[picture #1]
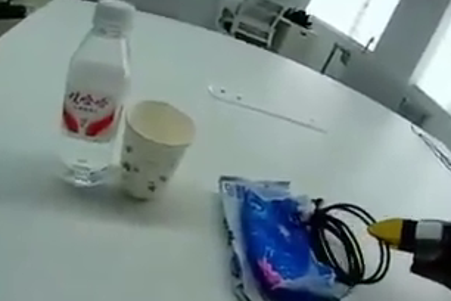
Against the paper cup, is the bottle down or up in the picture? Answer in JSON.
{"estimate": "up"}
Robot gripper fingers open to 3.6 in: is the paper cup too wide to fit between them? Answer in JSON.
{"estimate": false}
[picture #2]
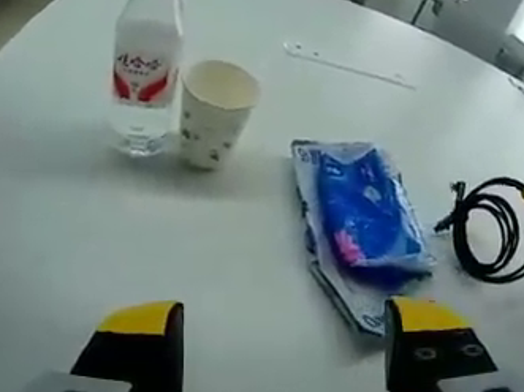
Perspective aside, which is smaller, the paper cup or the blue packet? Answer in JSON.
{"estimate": "paper cup"}
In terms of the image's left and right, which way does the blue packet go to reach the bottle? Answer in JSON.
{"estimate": "left"}
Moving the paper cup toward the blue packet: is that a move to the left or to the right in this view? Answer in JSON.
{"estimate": "right"}
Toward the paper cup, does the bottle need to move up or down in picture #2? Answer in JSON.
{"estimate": "down"}
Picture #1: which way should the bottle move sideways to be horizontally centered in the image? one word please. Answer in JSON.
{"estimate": "right"}
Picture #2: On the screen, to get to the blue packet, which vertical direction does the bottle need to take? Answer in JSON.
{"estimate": "down"}
